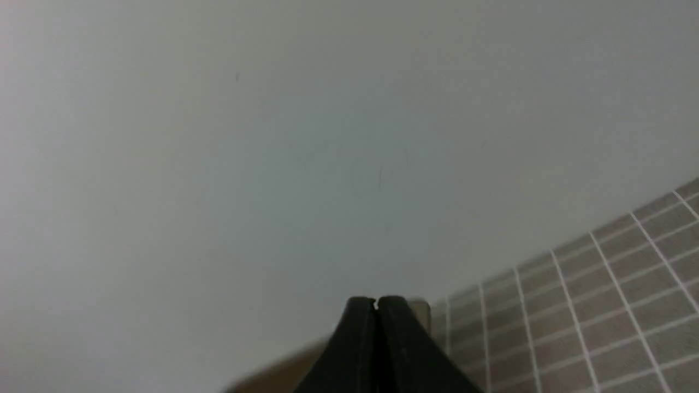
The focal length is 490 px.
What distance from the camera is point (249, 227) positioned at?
64.4 cm

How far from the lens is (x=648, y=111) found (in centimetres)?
51.9

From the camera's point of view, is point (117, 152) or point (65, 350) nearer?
point (117, 152)

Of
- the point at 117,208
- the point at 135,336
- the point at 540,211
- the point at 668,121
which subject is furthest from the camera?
the point at 135,336

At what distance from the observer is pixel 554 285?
56.0cm

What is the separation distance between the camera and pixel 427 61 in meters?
0.521

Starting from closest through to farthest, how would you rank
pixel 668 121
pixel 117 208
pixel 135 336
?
pixel 668 121 < pixel 117 208 < pixel 135 336

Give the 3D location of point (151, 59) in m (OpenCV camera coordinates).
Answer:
(-0.229, -0.161, 0.547)

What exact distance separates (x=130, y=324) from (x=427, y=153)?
1.706 ft

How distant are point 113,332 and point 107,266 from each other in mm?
129

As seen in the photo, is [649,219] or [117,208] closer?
[649,219]

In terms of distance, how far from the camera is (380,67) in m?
0.529

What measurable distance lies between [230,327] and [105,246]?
0.680ft

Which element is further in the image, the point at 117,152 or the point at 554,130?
the point at 117,152

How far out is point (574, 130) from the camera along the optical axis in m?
0.537

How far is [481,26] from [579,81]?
117 millimetres

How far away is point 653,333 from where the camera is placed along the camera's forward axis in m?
0.427

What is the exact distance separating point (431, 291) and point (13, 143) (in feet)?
1.836

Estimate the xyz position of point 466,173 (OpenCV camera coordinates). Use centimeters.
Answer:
(12.3, -3.7, 57.4)

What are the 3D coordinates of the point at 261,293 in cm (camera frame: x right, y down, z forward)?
(-13.8, 12.3, 69.5)

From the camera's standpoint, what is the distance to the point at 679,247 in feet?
1.596

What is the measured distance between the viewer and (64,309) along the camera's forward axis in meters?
0.751

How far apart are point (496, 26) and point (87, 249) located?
1.958 ft
